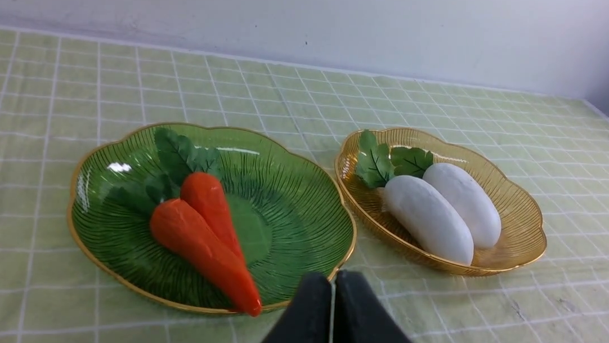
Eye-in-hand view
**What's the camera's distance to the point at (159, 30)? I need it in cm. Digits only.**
76.3

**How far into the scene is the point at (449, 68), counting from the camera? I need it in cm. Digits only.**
96.2

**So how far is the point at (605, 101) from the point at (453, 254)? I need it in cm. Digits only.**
87.9

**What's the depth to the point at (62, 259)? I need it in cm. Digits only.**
41.1

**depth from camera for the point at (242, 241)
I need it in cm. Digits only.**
47.4

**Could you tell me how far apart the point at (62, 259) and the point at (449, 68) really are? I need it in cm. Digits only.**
77.0

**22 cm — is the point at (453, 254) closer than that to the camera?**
no

